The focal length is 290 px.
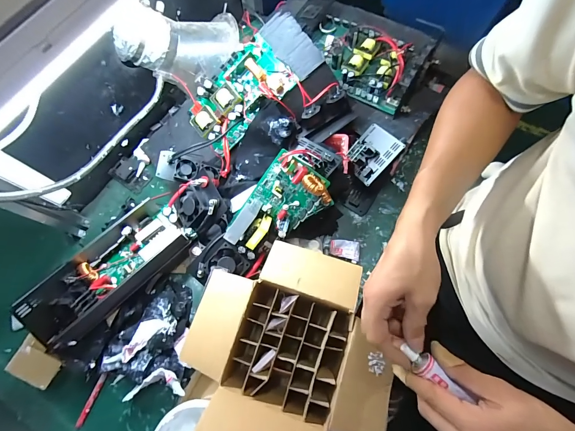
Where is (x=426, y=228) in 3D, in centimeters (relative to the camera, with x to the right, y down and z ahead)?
(13.9, 1.2, 29.4)

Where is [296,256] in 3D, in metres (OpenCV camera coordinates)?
(0.014, 0.062, 0.444)

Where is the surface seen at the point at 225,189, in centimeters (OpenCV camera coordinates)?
(-12.0, -5.2, 55.2)

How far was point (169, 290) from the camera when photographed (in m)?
0.522

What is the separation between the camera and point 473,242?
38.8 centimetres

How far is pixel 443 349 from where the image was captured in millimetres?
301

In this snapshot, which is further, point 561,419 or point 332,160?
point 332,160

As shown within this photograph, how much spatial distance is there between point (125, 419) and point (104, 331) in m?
0.150

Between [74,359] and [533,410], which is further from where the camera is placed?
[74,359]

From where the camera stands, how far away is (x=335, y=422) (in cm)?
36.3

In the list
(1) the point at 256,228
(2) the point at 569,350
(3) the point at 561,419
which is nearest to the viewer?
(3) the point at 561,419

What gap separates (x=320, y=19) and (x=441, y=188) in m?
0.584

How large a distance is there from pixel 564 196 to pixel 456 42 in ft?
4.610

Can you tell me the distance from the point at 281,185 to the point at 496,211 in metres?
0.292

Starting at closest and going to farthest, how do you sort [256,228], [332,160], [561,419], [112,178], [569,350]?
1. [561,419]
2. [569,350]
3. [256,228]
4. [332,160]
5. [112,178]

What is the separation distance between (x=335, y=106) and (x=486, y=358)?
0.501 m

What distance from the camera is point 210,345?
403 millimetres

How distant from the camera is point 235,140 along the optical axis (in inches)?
22.02

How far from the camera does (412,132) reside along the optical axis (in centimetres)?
59.8

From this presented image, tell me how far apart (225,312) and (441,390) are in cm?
27.3

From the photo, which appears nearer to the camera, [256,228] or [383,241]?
[256,228]

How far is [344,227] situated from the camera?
0.591 metres

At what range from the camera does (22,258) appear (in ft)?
1.938
